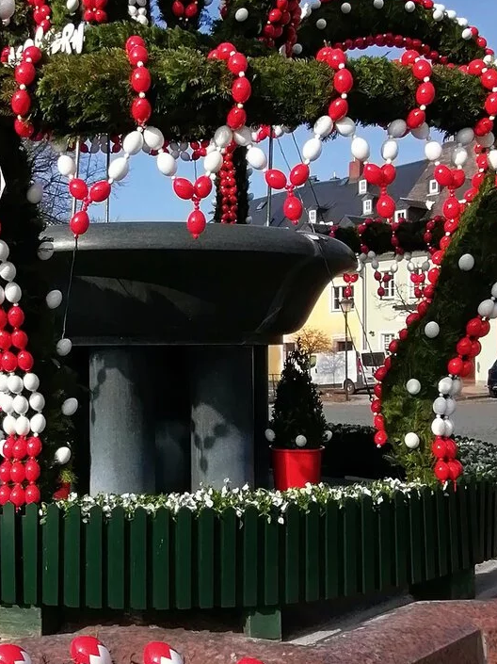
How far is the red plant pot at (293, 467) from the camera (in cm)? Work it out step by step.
Opposite edges: (272, 469), (321, 469)
True size ≈ 31.2 cm
Size in pixels = 321 - 272 = 49 px
Focal length ≈ 960 px
Depth = focal length * true size / size in pixels = 960 * 31.2 / 49 = 611.3 cm
